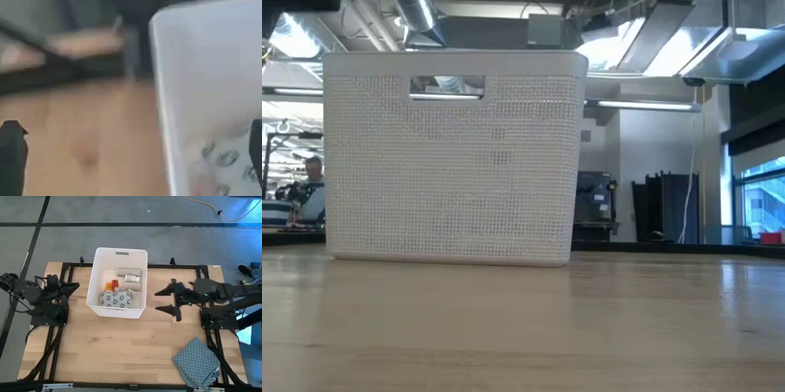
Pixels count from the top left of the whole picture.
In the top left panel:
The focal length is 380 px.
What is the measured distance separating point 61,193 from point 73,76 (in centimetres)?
26.8

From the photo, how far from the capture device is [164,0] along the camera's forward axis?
0.599m

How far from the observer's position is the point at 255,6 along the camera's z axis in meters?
0.432

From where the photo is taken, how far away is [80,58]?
74.5 cm

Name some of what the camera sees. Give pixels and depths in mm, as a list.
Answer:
- white rectangular plastic bin (204, 100): 504 mm
- white blue-dotted soft pack (233, 193): 484 mm

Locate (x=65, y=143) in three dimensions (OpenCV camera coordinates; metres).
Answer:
(-0.107, 0.073, 0.602)

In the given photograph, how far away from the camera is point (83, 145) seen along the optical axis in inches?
23.26

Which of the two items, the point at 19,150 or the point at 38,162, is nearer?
the point at 19,150

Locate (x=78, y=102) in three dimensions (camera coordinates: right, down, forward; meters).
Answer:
(-0.097, 0.007, 0.676)

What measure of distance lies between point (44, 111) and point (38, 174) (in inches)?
5.66

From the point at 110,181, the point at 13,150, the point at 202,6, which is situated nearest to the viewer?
the point at 13,150

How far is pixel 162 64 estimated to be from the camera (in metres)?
0.420

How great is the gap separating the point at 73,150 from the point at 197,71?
0.785 feet

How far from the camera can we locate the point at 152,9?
616 mm

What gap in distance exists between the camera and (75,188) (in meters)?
0.531

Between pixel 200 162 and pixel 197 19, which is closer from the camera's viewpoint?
pixel 197 19

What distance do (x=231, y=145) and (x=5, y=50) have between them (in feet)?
1.561

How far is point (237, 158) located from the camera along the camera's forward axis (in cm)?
52.1
